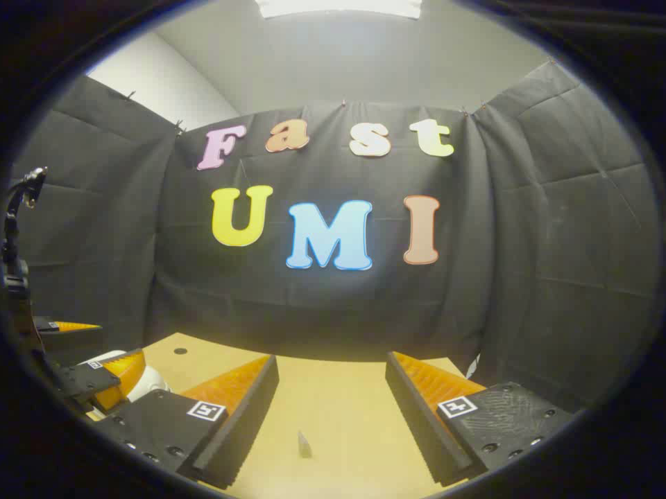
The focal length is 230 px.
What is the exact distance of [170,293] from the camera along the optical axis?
33.15 inches

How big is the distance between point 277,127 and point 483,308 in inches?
60.81

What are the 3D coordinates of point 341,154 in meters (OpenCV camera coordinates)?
(0.046, -0.558, 1.064)

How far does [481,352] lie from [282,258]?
101.3cm

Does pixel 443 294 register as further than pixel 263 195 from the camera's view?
No

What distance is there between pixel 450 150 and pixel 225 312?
1.547 meters

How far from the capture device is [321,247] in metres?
0.907

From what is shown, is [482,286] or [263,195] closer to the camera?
[482,286]

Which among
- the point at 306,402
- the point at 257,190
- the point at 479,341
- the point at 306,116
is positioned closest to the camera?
the point at 306,402

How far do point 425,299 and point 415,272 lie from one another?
0.134 meters

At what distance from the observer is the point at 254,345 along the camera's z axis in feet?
2.662

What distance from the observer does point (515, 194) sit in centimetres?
75.1

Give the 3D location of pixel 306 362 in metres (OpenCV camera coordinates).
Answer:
(-0.087, 0.433, 0.664)

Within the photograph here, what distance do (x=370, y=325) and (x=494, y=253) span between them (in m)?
0.679

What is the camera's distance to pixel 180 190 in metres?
0.913

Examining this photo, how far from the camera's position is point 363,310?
32.84 inches

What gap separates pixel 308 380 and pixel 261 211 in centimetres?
80.9

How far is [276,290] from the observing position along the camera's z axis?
86.7 cm

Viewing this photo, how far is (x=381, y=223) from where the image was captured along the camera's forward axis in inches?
36.49

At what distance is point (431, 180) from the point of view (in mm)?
1000

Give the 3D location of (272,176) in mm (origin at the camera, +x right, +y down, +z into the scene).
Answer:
(-299, -413, 1024)

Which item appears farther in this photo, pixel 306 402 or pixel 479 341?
pixel 479 341

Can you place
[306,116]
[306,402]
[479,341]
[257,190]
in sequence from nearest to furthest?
1. [306,402]
2. [479,341]
3. [257,190]
4. [306,116]
